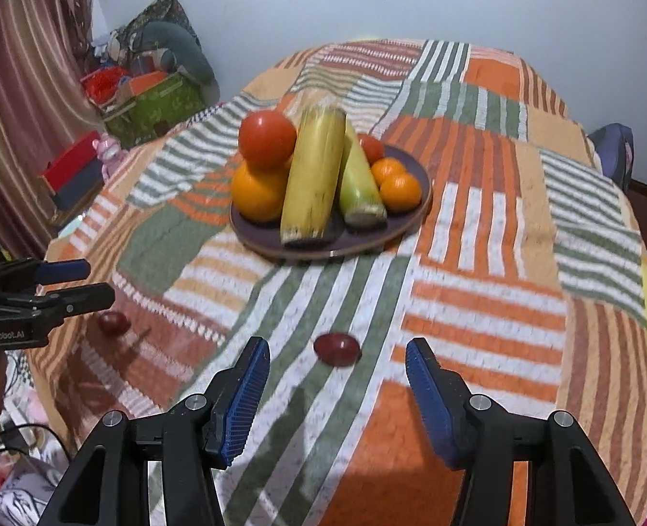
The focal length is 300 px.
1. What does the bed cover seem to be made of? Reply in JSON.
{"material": "fabric"}
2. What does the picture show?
Black robot grippers with blue pads reach over a bed with a striped patchwork cover, where a dark plate of fruit and vegetables sits near some loose dark red oval items.
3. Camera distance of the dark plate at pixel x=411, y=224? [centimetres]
22.6cm.
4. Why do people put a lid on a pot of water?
To make it boil faster
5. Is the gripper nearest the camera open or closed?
It is open, with its two jaws apart.
